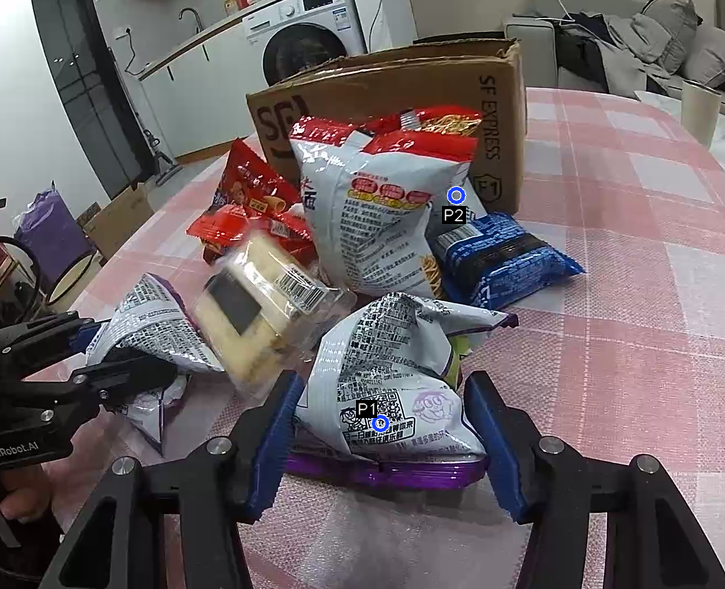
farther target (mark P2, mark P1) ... Mark P2.
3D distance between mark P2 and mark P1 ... 149 mm.
